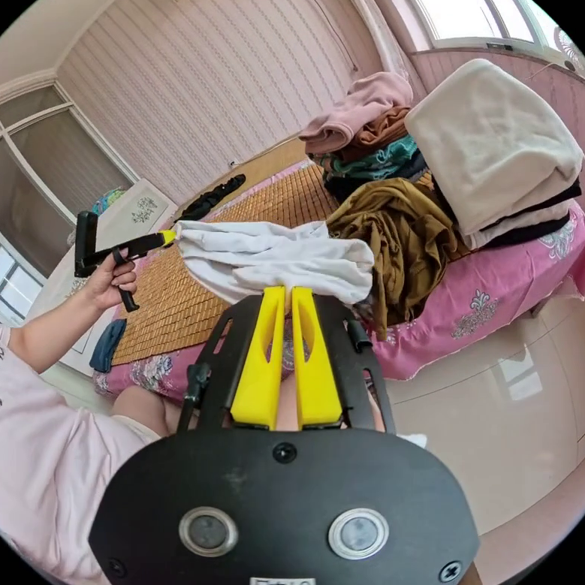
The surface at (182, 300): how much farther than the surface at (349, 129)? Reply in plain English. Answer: 14.8 in behind.
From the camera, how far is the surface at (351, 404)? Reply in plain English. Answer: Depth: 2.4 in.
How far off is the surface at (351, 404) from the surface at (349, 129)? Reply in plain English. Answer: 19.2 in or so.
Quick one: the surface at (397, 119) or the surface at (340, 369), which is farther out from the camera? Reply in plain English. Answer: I think the surface at (397, 119).
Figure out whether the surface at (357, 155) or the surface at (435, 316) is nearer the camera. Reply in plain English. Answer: The surface at (435, 316) sits closer.
